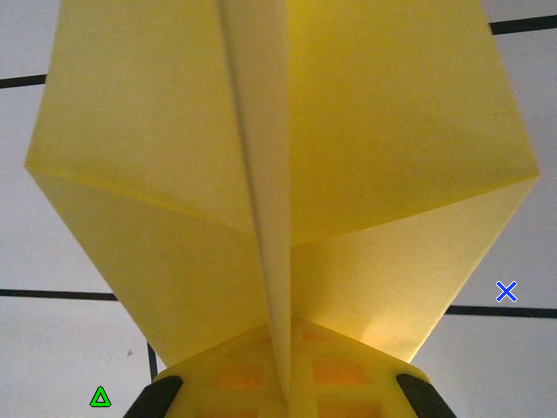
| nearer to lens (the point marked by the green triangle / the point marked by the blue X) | point marked by the blue X |
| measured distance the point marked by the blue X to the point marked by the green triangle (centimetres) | 19.1 |
